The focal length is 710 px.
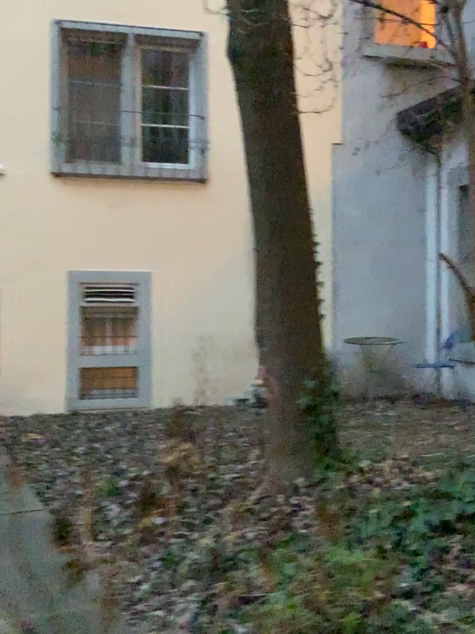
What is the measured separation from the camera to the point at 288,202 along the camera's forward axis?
3686 millimetres

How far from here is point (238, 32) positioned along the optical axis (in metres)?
3.34

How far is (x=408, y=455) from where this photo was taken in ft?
11.8

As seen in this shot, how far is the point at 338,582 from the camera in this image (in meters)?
2.59

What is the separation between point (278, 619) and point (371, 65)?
2661 mm

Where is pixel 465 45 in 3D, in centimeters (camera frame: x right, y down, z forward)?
(113, -135, 345)

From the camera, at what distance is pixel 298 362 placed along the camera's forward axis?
369 centimetres

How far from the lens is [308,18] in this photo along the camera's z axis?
3.46m

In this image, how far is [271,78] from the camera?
140 inches

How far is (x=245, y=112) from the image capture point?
3677 millimetres

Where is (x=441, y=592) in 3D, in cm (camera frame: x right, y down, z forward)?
(74, 99, 259)

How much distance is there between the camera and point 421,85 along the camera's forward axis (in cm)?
376

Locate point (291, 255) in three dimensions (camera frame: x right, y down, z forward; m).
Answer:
(0.29, -0.32, 3.71)
